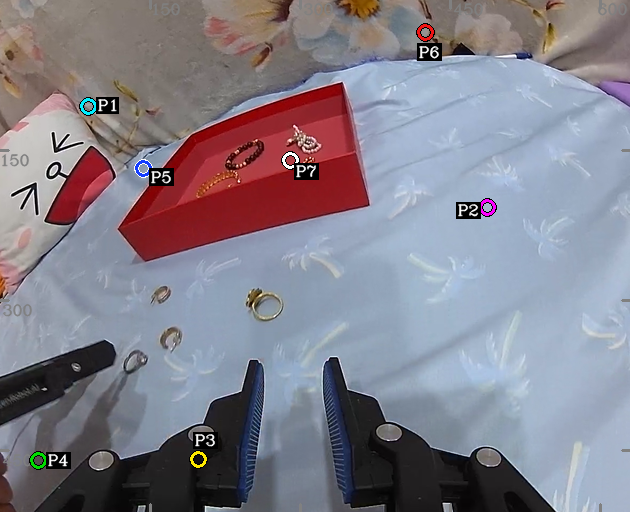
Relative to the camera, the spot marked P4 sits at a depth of 0.159 meters.
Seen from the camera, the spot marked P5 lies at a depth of 0.546 meters.
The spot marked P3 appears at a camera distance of 0.064 meters.
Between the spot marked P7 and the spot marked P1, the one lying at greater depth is the spot marked P1.
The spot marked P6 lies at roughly 0.450 meters from the camera.
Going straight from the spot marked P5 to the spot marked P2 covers 0.565 meters.
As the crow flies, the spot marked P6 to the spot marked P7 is 0.357 meters.
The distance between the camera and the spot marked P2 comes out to 0.222 meters.
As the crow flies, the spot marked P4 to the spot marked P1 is 0.733 meters.
